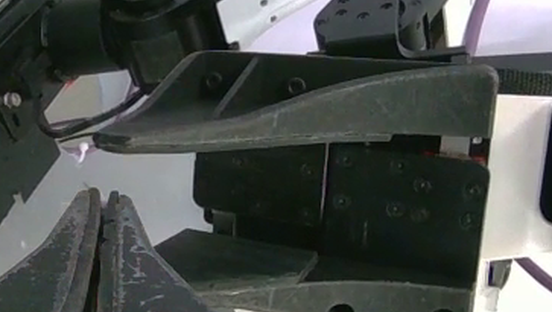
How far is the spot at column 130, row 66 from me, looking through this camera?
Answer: 48.1cm
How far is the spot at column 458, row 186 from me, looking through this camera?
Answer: 22.6cm
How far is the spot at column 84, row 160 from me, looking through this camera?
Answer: 56.5cm
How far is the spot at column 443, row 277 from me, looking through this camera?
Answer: 22.8cm
